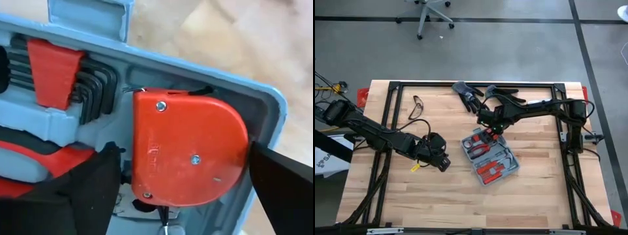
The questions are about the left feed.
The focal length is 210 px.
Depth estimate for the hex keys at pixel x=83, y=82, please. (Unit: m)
About 0.108 meters from the camera.
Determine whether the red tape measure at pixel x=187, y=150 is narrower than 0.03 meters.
Nope.
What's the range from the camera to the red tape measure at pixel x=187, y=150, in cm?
Close to 9.8 centimeters.
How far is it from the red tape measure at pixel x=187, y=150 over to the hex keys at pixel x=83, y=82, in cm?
The distance is about 6.3 centimeters.
